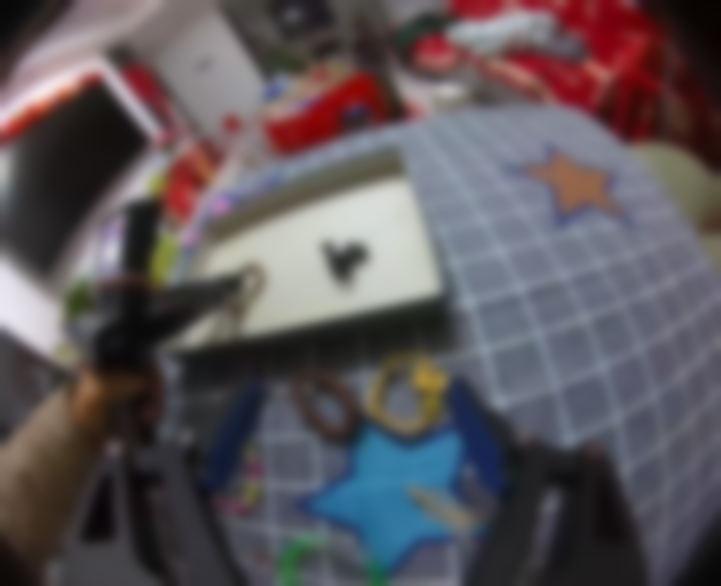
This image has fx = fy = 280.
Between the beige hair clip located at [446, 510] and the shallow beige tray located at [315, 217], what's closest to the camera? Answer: the beige hair clip
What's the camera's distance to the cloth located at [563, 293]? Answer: 0.166 m
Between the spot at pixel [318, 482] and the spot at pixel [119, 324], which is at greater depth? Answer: the spot at pixel [318, 482]
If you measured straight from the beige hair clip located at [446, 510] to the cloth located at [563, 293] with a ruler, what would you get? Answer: 0.174 m
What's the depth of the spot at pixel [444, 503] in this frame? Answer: 0.133 m
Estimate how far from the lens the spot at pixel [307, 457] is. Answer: 0.179 m
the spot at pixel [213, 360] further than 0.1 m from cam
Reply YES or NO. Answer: YES
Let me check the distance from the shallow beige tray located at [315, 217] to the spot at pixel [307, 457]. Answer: 0.248 m
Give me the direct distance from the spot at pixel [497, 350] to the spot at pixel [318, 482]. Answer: 0.155 m
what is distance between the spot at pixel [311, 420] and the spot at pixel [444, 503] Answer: 0.106 m
